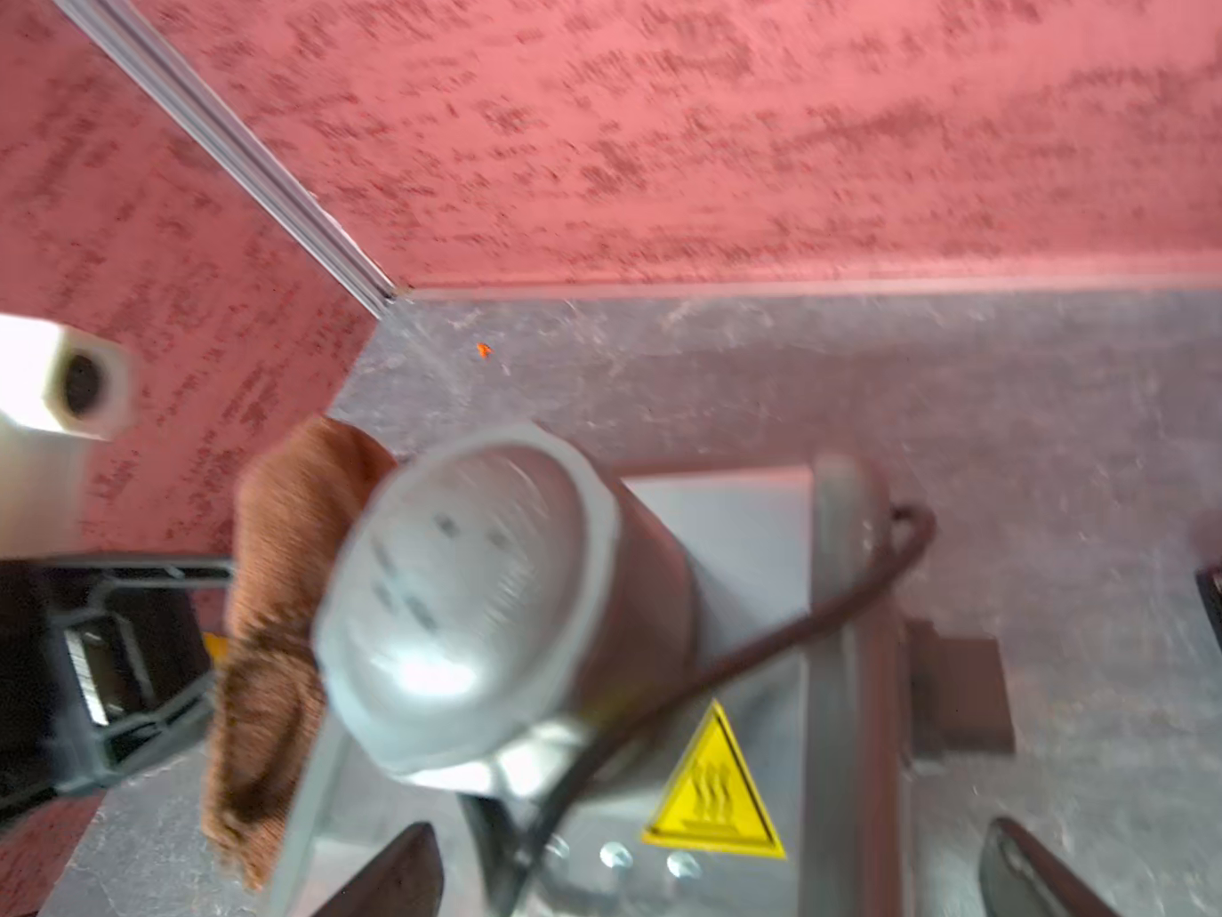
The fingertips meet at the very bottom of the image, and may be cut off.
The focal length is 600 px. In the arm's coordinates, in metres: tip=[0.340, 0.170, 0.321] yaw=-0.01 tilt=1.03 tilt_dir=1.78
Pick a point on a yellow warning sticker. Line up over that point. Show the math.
Yellow warning sticker: pixel (708, 815)
Spot straight below the gripper: (765, 871)
Gap right in the image: about -0.011 m
Gap up in the image: about 0.010 m
Image right, in the arm's axes = (cos(yaw), sin(yaw)) = (cos(-0.01), sin(-0.01)) = (1.000, -0.010)
Image up, in the arm's axes = (-sin(yaw), cos(yaw)) = (0.010, 1.000)
Move = gap right * image right + gap up * image up = -0.011 * (1.000, -0.010) + 0.010 * (0.010, 1.000) = (-0.011, 0.010) m
New position = tip + move = (0.340, 0.170) + (-0.011, 0.010) = (0.329, 0.180) m
Length of the move = sqrt((-0.011)^2 + 0.010^2) = 0.015 m
Already lined up (within 0.02 m)? 0.015 < 0.02, so yes
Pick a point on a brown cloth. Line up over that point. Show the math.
Brown cloth: pixel (305, 489)
Spot straight below the gripper: (765, 871)
Gap right in the image: about -0.136 m
Gap up in the image: about 0.098 m
Image right, in the arm's axes = (cos(yaw), sin(yaw)) = (cos(-0.01), sin(-0.01)) = (1.000, -0.010)
Image up, in the arm's axes = (-sin(yaw), cos(yaw)) = (0.010, 1.000)
Move = gap right * image right + gap up * image up = -0.136 * (1.000, -0.010) + 0.098 * (0.010, 1.000) = (-0.135, 0.099) m
New position = tip + move = (0.340, 0.170) + (-0.135, 0.099) = (0.205, 0.269) m
Length of the move = sqrt((-0.135)^2 + 0.099^2) = 0.167 m
Already lined up (within 0.02 m)? 0.167 >= 0.02, so no
